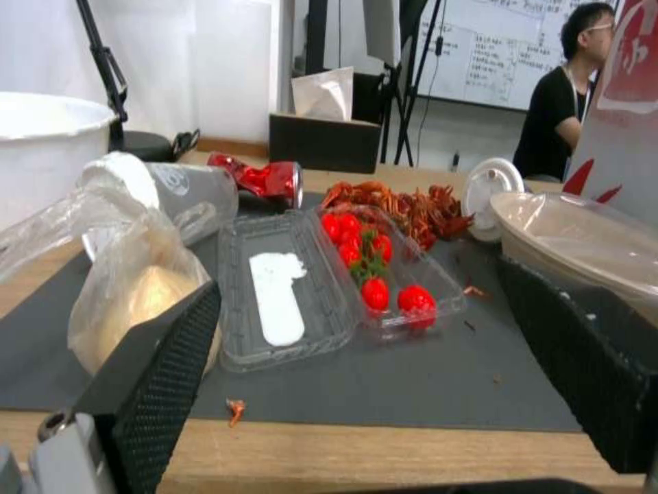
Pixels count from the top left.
Q1. Report the depth value at the point at 75,336.
A1. 7.9 in

Q2. How far is the point at 434,451 from me, looking through this camera?
A2. 8.2 in

Q3. What's the z-distance of the point at 505,112 from the camera?
A3. 109.9 in

Q4. Distance of the point at 133,100 from the lens?
A4. 29.2 in

